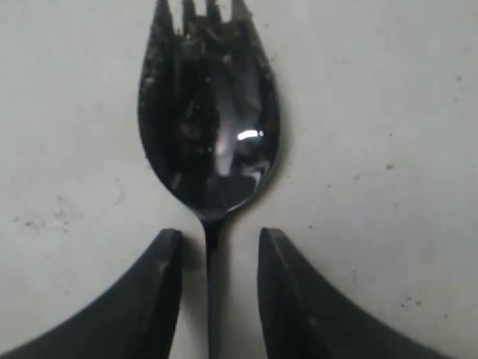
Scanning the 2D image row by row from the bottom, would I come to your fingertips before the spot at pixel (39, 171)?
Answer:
yes
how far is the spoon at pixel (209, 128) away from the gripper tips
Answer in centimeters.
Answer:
about 4 cm
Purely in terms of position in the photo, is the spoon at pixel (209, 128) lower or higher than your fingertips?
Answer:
higher
